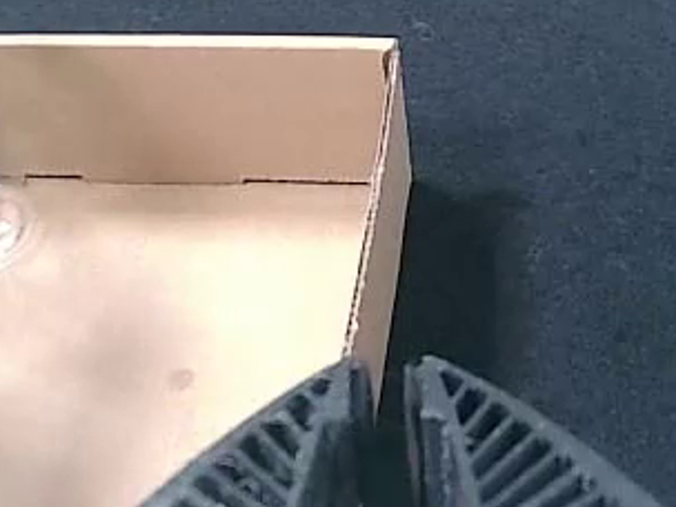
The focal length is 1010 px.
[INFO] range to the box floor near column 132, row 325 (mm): 269
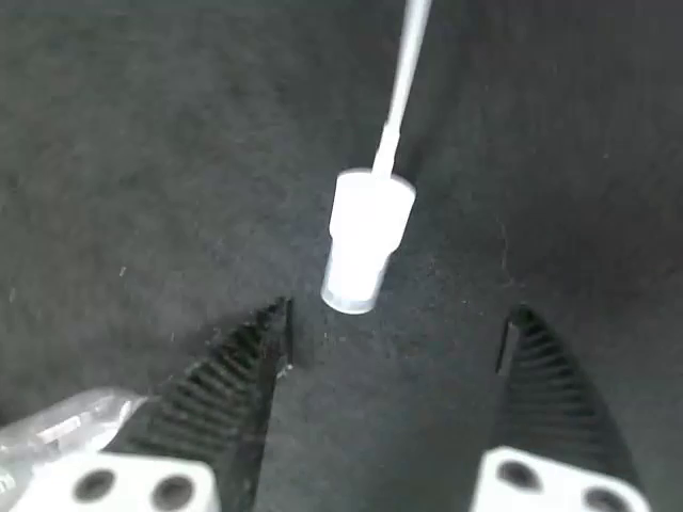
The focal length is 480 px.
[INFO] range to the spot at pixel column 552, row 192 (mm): 151
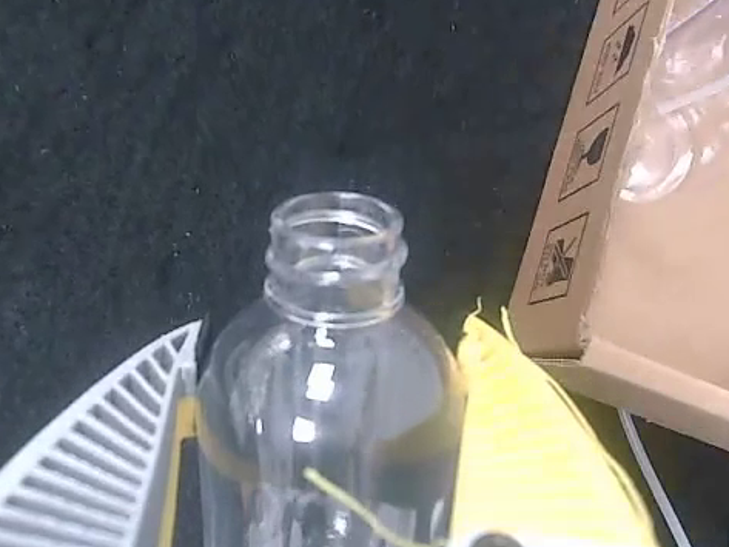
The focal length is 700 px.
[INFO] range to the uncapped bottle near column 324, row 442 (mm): 105
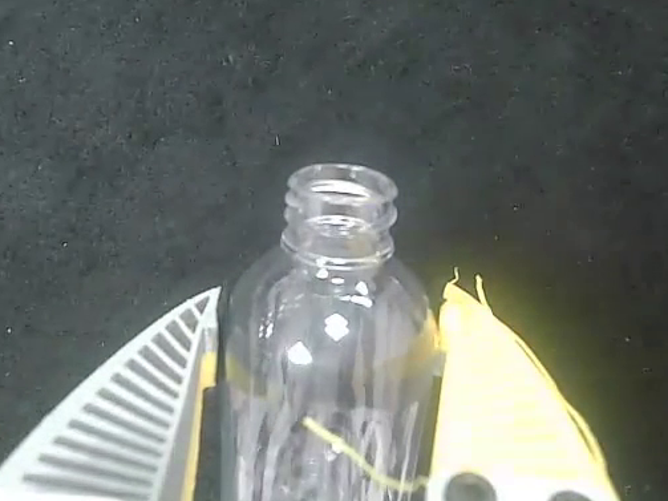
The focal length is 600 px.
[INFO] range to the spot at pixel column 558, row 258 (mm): 210
